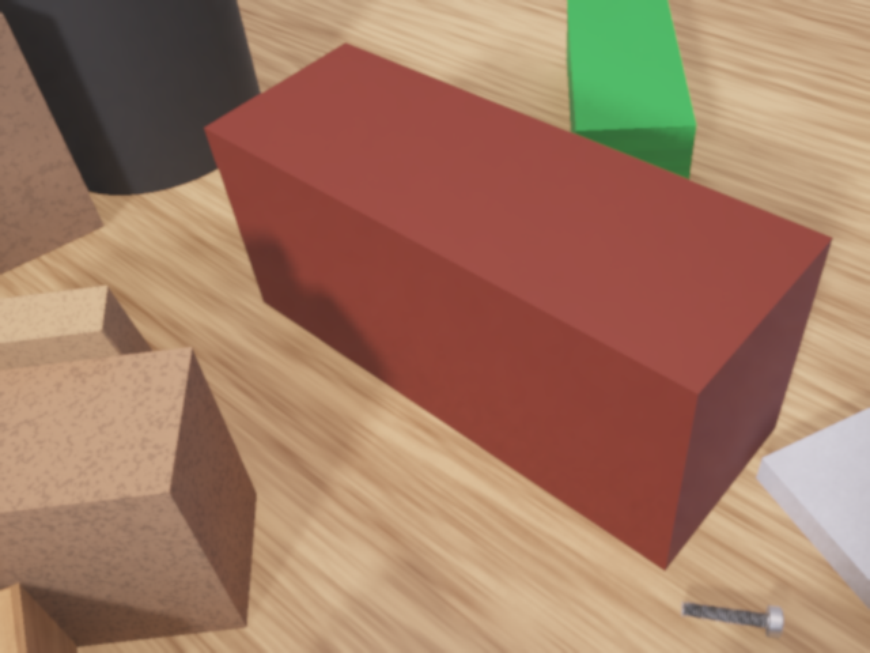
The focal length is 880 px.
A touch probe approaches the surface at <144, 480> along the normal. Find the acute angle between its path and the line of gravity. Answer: Around 0 degrees.
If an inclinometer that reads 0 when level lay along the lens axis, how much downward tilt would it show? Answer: Around 46 degrees.
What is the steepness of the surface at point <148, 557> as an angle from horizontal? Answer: Around 90 degrees.
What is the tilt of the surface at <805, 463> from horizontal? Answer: Around 0 degrees.
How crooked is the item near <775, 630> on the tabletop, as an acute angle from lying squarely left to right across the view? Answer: Around 12 degrees.
